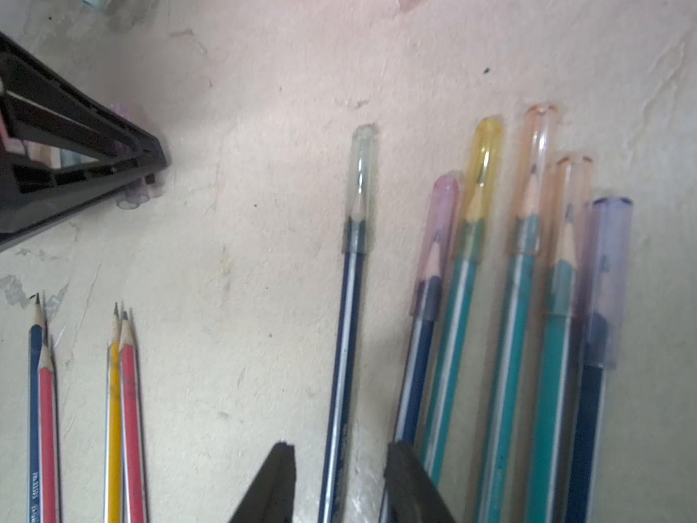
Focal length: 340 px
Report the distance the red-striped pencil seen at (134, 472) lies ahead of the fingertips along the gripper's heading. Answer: ~0.04 m
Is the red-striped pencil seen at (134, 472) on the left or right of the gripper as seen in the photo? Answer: left
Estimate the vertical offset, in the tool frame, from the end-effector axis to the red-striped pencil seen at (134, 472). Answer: down by 0.05 m
